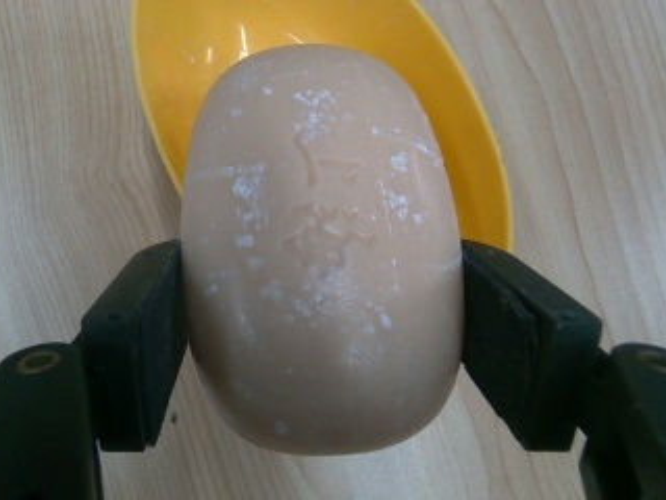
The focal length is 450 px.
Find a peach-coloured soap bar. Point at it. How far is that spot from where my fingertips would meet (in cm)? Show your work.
Where the fingertips would meet: pixel (318, 276), depth ≈ 11.2 cm
Peach-coloured soap bar: pixel (321, 240), depth ≈ 7.4 cm
Ahead = object depth - fingertip depth = 7.4 - 11.2 = -3.8 cm
Right of the fingertips ≈ -0.2 cm
Down from the fingertips ≈ -0.8 cm
Total distance = √(ahead² + right² + down²) = √((-3.8)² + (-0.2)² + (-0.8)²) = 3.9 cm
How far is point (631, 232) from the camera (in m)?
0.166
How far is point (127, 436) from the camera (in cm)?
6.9
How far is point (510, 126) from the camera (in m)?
0.169
